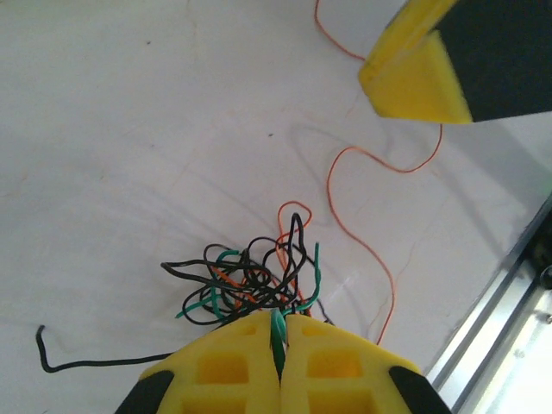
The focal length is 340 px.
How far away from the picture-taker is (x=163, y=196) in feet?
0.775

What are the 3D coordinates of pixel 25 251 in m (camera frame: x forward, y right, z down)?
(0.201, -0.150, 0.027)

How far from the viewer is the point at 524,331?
1.114 feet

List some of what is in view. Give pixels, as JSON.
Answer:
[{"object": "long orange cable", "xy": [359, 240]}]

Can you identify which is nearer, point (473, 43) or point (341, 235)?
point (473, 43)

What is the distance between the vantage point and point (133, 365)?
8.28 inches

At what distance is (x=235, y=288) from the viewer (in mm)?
229

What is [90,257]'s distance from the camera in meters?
0.213

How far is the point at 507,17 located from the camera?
4.08 inches

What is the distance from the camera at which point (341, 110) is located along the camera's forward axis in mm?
307

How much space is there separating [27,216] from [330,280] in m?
0.213

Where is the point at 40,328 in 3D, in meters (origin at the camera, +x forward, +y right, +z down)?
(0.197, -0.138, 0.071)

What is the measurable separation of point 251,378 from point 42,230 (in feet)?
0.656

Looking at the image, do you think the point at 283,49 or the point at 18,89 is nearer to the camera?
the point at 18,89

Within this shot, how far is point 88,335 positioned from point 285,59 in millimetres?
258

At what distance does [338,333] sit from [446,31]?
0.101m

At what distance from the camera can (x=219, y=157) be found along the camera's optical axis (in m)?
0.257
